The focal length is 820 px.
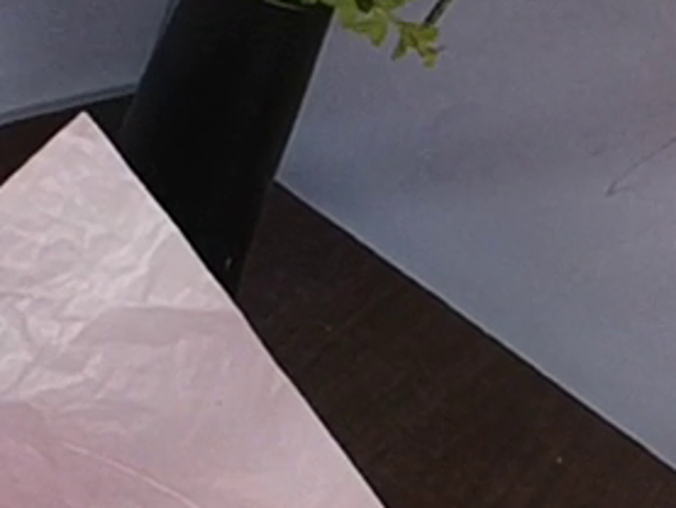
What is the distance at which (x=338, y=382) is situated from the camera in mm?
505

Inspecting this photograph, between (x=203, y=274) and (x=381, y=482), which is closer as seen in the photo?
(x=203, y=274)

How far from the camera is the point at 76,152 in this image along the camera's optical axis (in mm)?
212

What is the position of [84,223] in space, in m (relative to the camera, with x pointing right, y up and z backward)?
(-0.067, 0.009, -0.212)

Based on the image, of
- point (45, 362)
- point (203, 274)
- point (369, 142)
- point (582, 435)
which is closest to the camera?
point (45, 362)

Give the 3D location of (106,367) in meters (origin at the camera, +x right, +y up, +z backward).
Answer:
(-0.064, -0.029, -0.219)

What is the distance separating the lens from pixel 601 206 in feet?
1.997

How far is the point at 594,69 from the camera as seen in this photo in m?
0.585

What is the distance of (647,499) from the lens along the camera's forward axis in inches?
20.54

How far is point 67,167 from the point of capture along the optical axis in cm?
21.0

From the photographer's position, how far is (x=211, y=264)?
1.429ft

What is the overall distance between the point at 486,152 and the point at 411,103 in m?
0.076

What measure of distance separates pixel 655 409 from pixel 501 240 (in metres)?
0.189

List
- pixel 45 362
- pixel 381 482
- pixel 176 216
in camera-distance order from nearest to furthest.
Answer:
pixel 45 362 → pixel 176 216 → pixel 381 482

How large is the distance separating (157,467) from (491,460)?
0.310 metres

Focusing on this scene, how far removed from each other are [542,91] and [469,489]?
31.2cm

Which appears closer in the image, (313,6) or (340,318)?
(313,6)

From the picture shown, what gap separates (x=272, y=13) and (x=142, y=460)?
0.216 metres

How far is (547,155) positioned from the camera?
621 mm

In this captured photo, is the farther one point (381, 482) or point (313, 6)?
point (381, 482)

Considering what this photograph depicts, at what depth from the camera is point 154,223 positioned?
22.5 cm

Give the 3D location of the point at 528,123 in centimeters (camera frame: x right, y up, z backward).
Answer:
(14.5, 10.3, -62.2)

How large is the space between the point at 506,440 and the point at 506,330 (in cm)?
16.9
